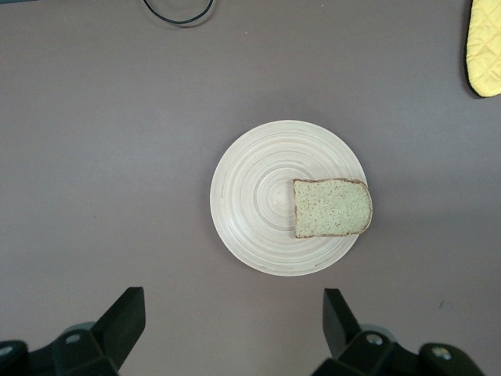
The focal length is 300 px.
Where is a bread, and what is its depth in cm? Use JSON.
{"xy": [333, 207], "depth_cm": 57.6}
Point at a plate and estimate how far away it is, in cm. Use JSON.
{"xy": [284, 150], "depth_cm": 59.5}
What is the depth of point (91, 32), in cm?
60.5
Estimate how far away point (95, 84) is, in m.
0.614
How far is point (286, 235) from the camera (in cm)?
61.7
